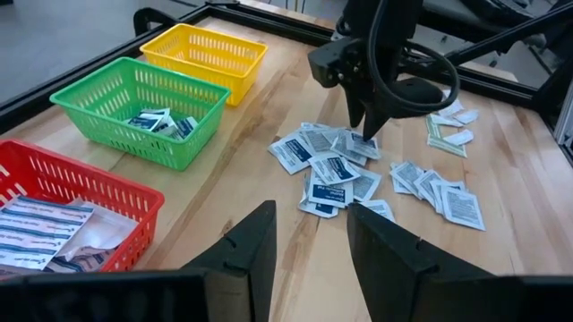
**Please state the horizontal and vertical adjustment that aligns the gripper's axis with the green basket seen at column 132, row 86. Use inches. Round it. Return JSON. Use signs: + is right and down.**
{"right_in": -9, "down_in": -1}

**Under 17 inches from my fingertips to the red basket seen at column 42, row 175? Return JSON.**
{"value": true}

